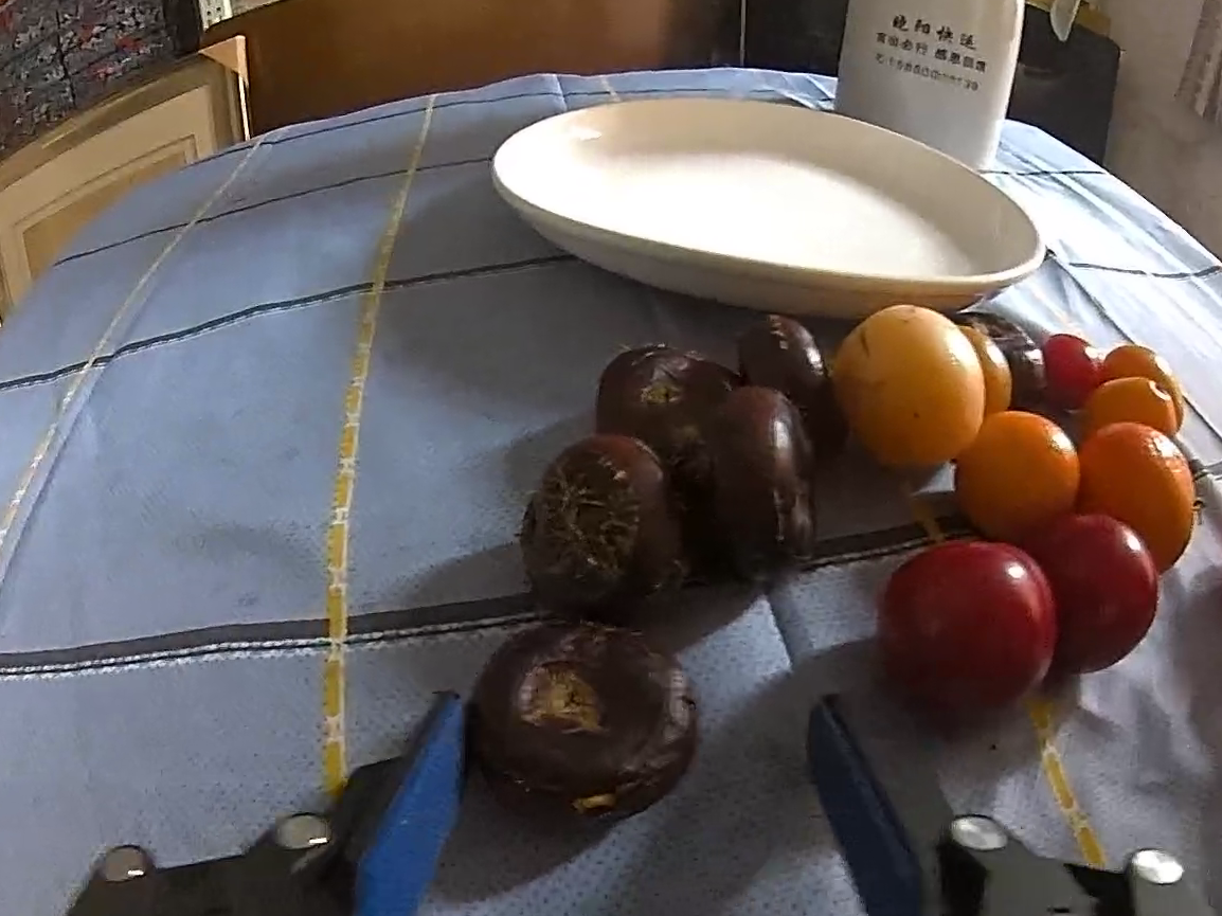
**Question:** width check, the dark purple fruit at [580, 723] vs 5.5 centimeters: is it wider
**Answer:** No

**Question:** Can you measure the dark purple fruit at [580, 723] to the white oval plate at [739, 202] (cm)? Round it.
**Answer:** Approx. 27 centimeters

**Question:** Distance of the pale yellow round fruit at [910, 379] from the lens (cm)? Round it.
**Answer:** Approx. 15 centimeters

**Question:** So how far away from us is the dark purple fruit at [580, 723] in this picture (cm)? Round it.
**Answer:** Approx. 11 centimeters

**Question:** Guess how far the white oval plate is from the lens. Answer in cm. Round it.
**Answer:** Approx. 29 centimeters

